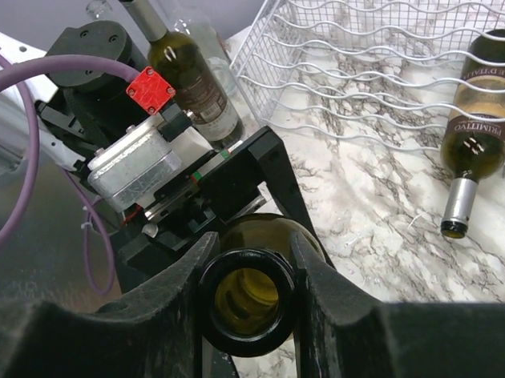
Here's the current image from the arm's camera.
end effector lateral offset to the label at 199,98: 9.2 centimeters left
fingertip distance (the wine bottle at 246,295): 3.1 centimeters
forward distance from the fingertips along the approach axis to the label at 199,98: 34.0 centimeters
